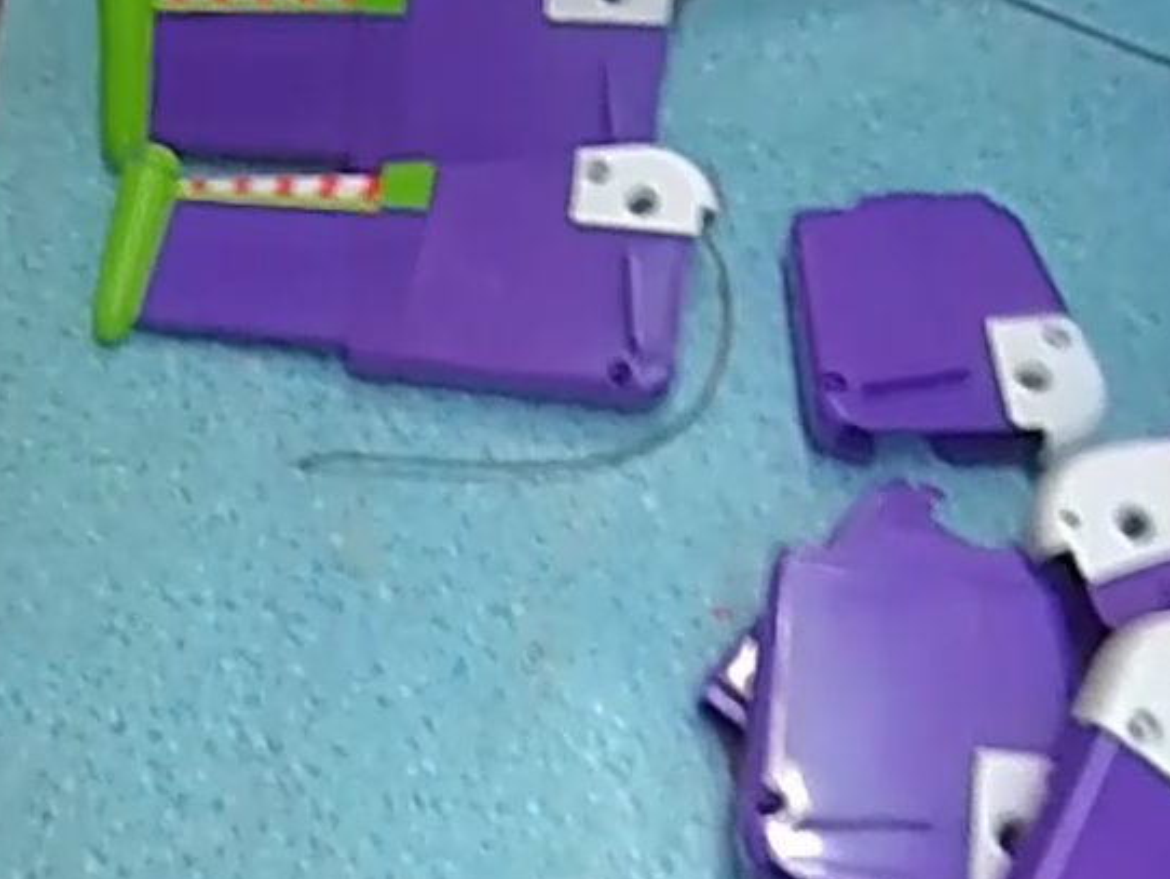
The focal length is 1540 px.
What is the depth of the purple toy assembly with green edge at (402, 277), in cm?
30.8
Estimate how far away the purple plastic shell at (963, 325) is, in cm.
29.7
